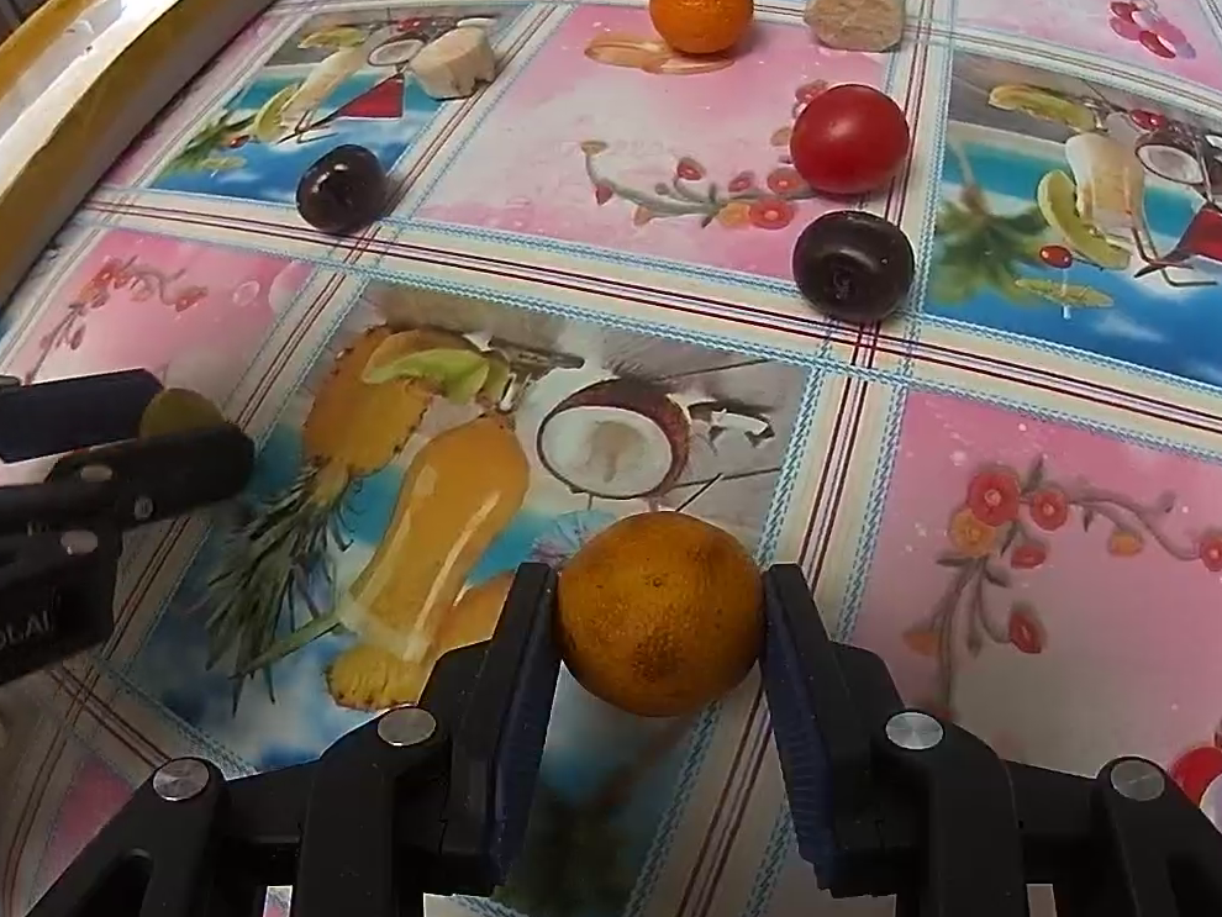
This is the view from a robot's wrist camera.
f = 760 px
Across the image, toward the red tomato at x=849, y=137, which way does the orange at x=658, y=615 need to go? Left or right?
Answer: right
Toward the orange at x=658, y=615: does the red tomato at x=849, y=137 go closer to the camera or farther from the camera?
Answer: closer
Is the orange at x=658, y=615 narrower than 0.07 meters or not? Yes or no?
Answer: yes
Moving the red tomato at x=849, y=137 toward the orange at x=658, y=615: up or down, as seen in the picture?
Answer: down
